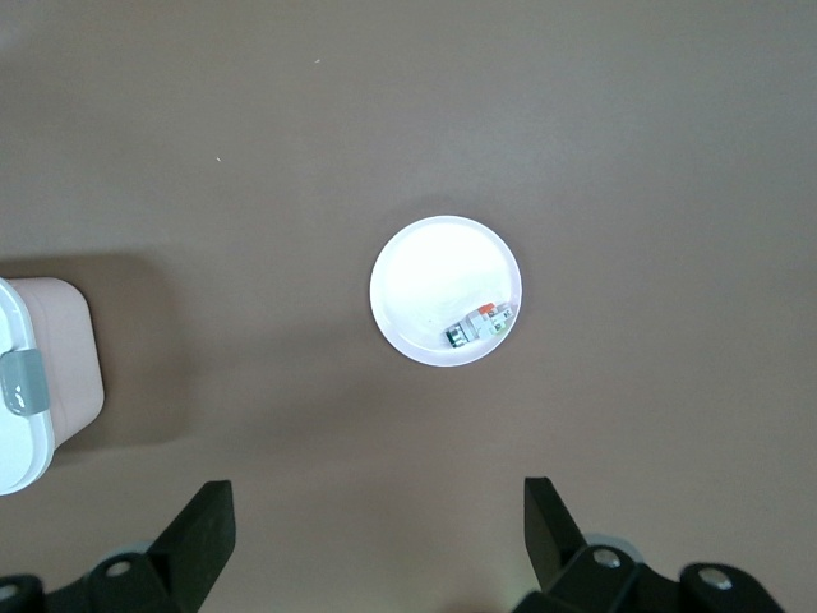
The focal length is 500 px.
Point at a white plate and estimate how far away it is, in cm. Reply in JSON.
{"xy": [443, 267], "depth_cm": 60.8}
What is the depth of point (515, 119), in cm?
58.3
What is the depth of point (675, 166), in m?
0.588
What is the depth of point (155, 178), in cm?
60.1
